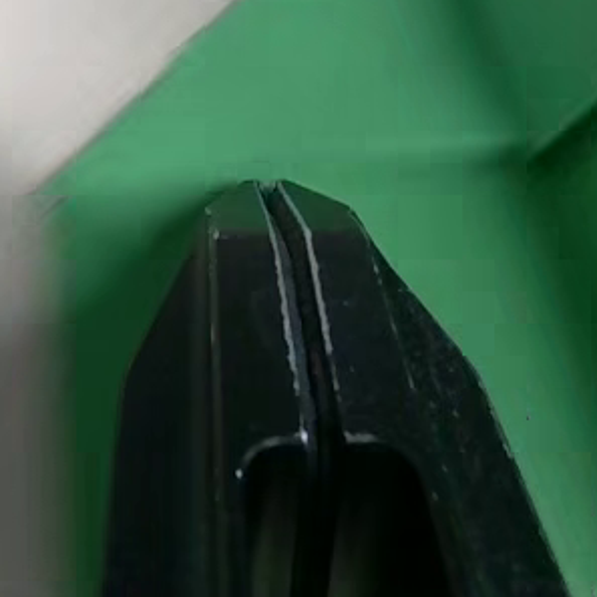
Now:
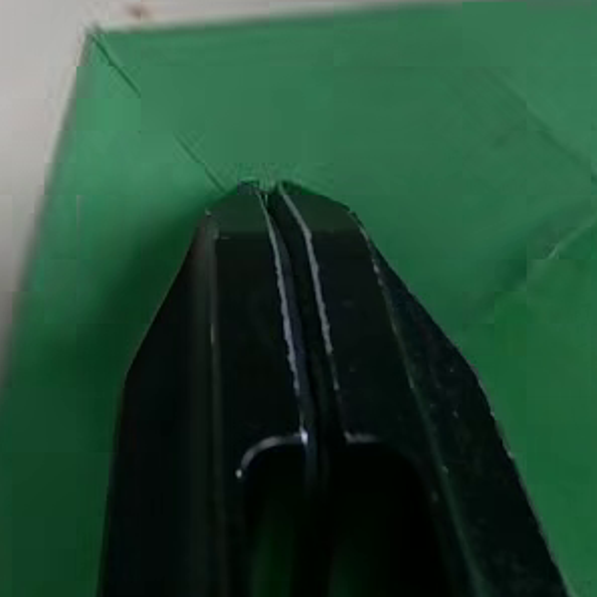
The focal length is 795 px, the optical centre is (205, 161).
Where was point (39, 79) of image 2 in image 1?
out of view
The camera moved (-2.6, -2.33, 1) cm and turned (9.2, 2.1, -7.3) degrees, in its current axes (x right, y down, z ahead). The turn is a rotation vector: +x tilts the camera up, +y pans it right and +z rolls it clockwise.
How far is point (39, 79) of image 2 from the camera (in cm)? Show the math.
Match in image 1: out of view, so can't triangulate
Depth: about 12.6 cm
